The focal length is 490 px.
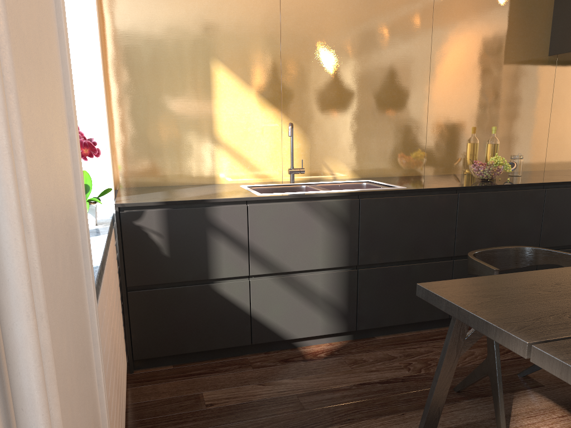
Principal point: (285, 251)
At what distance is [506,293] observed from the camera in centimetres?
165

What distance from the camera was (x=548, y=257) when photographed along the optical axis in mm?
2276

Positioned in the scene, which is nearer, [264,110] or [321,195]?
[321,195]

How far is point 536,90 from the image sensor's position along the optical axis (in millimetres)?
3690

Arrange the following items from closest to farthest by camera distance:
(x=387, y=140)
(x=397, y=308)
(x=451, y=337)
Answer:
(x=451, y=337) → (x=397, y=308) → (x=387, y=140)

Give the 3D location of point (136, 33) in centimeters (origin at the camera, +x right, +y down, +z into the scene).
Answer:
(-86, -125, 284)

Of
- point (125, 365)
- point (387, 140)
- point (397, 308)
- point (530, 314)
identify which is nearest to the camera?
point (530, 314)

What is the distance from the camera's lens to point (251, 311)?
8.77 feet

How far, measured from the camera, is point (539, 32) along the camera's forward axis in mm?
3585

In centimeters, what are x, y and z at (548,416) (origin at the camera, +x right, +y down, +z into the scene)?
(114, 72, 214)

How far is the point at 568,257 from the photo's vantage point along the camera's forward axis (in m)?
2.20

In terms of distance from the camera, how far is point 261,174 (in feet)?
10.6

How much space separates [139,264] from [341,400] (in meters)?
1.17

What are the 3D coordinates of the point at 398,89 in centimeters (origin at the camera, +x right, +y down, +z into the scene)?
(78, -111, 337)

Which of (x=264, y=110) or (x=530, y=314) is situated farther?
(x=264, y=110)

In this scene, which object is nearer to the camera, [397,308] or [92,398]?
[92,398]

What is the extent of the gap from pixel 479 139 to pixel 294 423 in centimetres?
260

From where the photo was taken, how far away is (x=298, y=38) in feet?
10.2

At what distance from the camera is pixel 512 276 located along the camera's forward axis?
1845 millimetres

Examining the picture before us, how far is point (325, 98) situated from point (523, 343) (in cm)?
234

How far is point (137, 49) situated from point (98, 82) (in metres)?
0.56

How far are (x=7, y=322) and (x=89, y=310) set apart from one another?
79 centimetres

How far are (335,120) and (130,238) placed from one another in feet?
5.33
